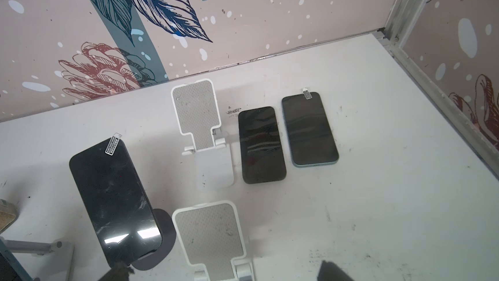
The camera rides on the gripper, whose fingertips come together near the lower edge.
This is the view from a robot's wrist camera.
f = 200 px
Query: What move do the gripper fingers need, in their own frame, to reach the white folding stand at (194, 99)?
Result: left 1.7 in, up 1.3 in, forward 9.2 in
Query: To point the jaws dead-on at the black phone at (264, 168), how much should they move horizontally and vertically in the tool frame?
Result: right 2.7 in, down 2.8 in
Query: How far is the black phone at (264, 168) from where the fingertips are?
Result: 9.6 in
